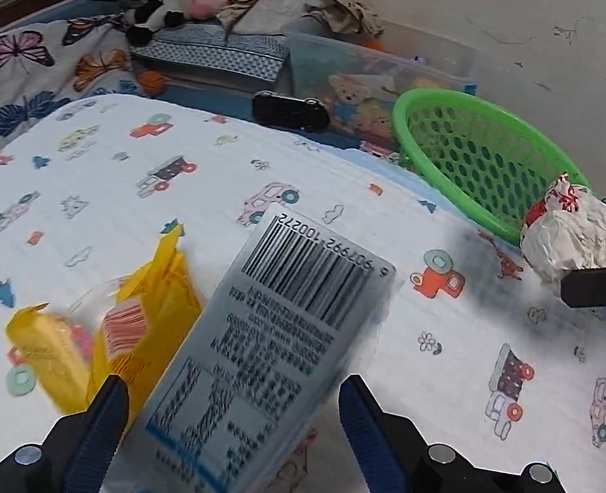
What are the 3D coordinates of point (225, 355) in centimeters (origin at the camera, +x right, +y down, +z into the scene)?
(-2.0, 2.9, 9.6)

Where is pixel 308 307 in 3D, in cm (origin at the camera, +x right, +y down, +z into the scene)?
(0.2, 1.5, 9.5)

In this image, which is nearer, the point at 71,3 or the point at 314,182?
the point at 314,182

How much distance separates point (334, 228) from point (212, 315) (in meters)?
0.163

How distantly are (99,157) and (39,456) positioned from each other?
0.301 metres

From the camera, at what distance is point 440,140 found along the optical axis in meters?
0.460

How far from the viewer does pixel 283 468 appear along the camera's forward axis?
14.8 centimetres

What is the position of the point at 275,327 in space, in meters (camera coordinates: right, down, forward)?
(-0.007, 0.021, 0.095)

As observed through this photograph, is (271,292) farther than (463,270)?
No

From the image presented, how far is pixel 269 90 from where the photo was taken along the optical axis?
93.5 cm

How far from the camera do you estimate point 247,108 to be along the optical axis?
38.23 inches

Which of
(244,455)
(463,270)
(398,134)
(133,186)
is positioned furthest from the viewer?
(398,134)

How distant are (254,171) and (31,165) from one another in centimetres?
22.3

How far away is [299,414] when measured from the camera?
0.088m

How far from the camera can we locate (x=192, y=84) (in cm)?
106.6

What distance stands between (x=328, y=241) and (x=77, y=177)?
0.272 metres

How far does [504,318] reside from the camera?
0.216 metres

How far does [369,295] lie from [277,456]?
0.157ft

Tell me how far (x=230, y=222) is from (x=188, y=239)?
0.031 meters

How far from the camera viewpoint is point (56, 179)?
275 mm

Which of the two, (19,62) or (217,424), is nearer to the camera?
(217,424)

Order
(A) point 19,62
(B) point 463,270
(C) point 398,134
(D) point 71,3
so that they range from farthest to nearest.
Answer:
(D) point 71,3 → (A) point 19,62 → (C) point 398,134 → (B) point 463,270

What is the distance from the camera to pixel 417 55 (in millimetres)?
900
